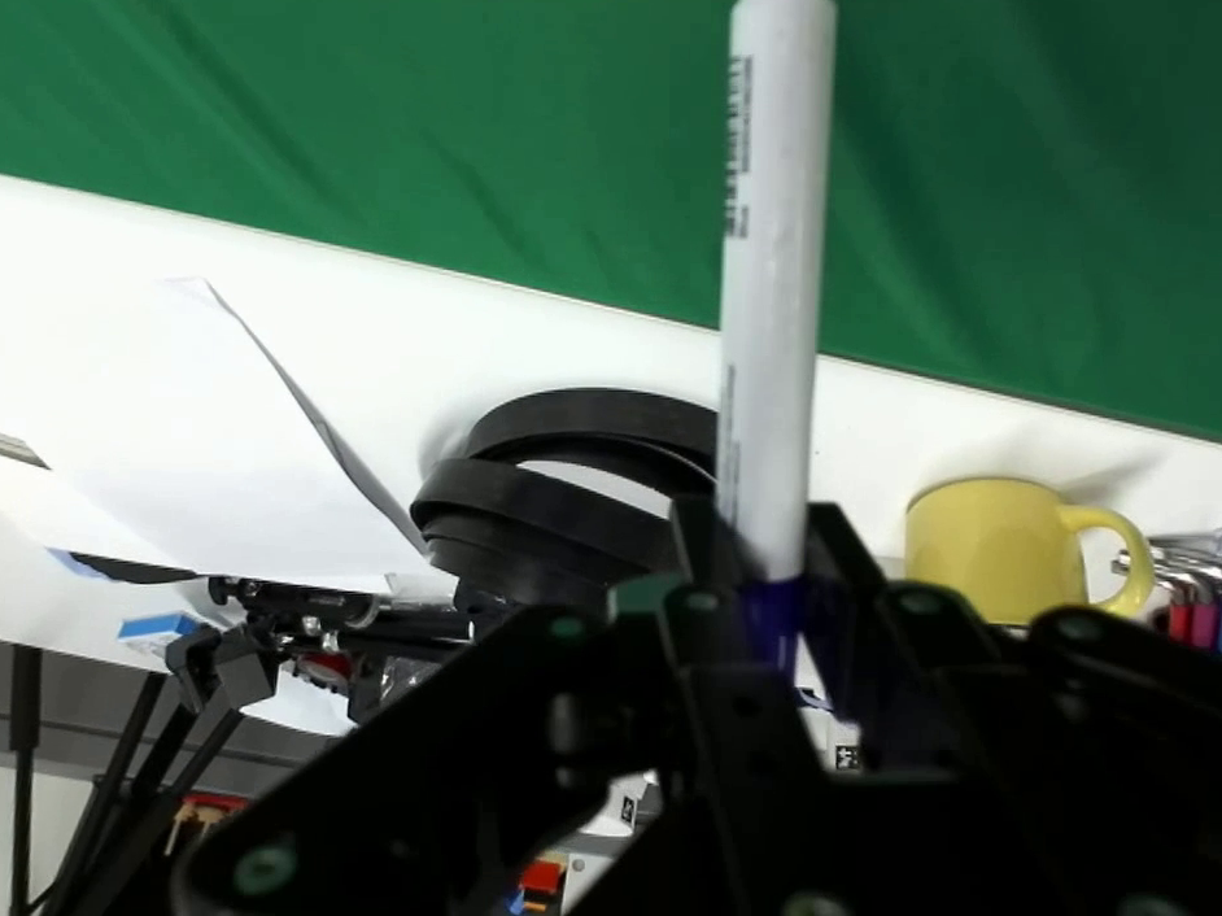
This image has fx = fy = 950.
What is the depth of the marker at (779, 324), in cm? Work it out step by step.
True size ≈ 1.4 cm
Edges: (722, 322), (816, 326)
Size in pixels = √((816 − 722)² + (326 − 322)²) = 94 px
Distance from the camera = focal length × true size ÷ size in pixels = 950 × 1.4 ÷ 94 = 14.1 cm
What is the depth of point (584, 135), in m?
0.31
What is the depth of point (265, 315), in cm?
46.7
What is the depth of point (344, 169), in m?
0.34
